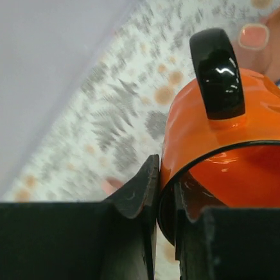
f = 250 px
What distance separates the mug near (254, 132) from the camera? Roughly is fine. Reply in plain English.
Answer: The camera is separated from the mug near (254, 132) by 96 mm.
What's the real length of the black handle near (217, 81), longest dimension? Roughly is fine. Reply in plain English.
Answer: The estimated length of the black handle near (217, 81) is 36 mm.
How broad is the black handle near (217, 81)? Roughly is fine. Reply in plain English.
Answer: A gripper closing on the black handle near (217, 81) needs an opening of about 15 mm.
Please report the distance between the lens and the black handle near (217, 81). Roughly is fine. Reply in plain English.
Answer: From where the picture was taken, the black handle near (217, 81) is about 89 mm away.
